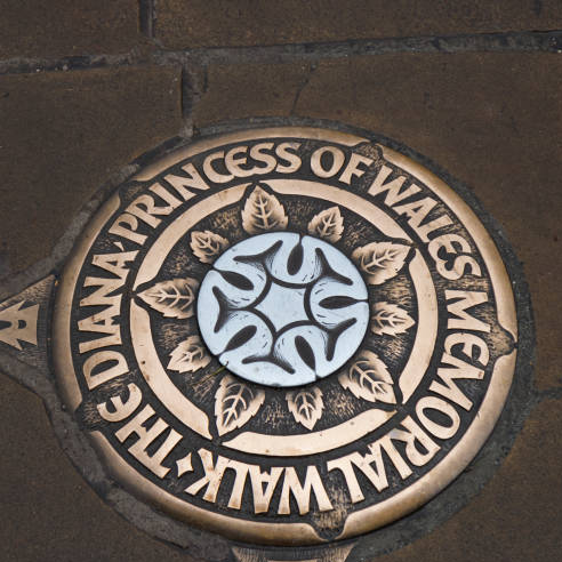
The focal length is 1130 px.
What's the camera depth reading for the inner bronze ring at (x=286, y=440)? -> about 911 mm
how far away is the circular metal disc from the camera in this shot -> about 937 mm
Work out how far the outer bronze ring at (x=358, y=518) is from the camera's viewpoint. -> about 895 mm
